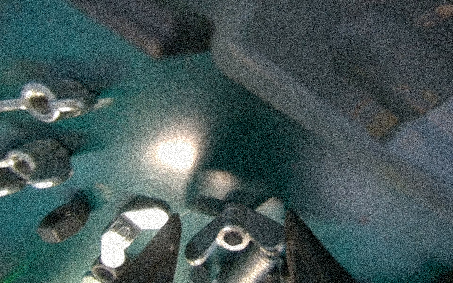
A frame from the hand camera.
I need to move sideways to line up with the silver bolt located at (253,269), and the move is 1.5 cm right.
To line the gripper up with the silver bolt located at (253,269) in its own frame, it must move 1.9 cm down.
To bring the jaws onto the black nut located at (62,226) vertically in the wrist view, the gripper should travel 0.4 cm down.
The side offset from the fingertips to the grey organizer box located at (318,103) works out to 4.2 cm right.
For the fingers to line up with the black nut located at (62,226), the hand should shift 10.4 cm left.
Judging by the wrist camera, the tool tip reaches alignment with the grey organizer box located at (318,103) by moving up.
